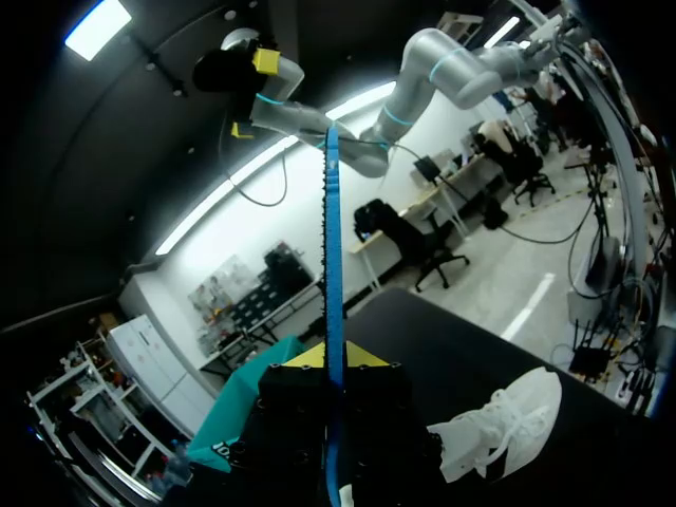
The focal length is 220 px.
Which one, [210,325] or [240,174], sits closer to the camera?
[240,174]

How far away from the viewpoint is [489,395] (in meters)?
0.234

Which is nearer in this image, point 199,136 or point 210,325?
point 199,136

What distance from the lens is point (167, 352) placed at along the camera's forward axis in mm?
2331

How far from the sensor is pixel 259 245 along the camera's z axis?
311.0 cm

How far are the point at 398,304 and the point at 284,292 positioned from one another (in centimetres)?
226.0

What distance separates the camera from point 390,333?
0.610m

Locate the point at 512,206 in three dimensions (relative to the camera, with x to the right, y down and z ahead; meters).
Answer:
(2.340, -0.710, 2.272)

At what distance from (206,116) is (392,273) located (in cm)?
343.7

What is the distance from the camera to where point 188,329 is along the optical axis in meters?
2.996

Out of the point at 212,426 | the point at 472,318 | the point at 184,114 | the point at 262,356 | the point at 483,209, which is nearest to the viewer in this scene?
the point at 212,426

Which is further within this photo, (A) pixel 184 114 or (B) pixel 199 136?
(B) pixel 199 136

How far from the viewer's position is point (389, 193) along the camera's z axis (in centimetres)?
321.4

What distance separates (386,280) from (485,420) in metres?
3.226

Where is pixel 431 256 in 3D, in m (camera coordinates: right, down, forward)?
(0.926, -0.031, 2.103)

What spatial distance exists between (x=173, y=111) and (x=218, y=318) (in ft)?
9.760

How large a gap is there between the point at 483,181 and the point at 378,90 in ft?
7.997

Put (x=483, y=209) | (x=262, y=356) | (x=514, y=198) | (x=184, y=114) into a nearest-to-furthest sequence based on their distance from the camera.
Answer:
(x=262, y=356) → (x=184, y=114) → (x=514, y=198) → (x=483, y=209)

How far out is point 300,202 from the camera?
10.242 ft

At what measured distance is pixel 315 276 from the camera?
10.172 ft

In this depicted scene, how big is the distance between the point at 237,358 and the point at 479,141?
4932 mm

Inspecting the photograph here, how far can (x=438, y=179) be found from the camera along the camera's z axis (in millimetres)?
2978

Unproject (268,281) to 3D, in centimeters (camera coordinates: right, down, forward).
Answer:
(-90.2, 28.6, 277.2)
